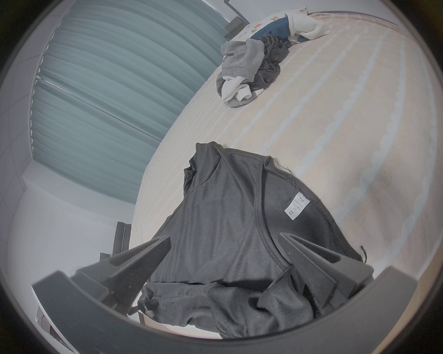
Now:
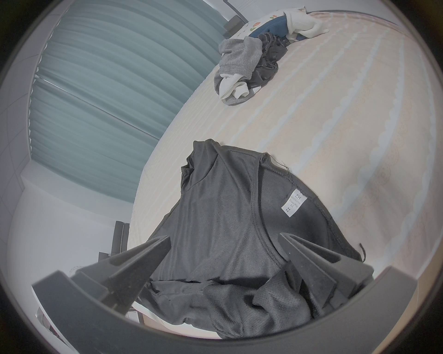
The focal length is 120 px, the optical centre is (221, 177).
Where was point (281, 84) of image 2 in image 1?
[283, 86]
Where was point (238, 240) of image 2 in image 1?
[241, 242]
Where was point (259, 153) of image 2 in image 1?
[262, 156]
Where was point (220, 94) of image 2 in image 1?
[223, 96]
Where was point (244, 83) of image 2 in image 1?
[247, 85]
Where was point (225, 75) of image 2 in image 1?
[227, 77]
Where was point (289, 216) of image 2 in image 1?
[292, 219]
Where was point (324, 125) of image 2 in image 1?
[326, 129]
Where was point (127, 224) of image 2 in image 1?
[129, 225]
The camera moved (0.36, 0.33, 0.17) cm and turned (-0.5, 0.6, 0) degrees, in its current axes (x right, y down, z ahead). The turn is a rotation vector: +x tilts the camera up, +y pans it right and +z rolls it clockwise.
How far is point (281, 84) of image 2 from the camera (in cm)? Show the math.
Same point in image 1: (283, 86)
Lens distortion: too large to triangulate
Estimated depth ≈ 21.4 cm
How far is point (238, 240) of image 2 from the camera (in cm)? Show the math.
Same point in image 1: (241, 242)
Lens distortion: too large to triangulate
Estimated depth ≈ 15.9 cm
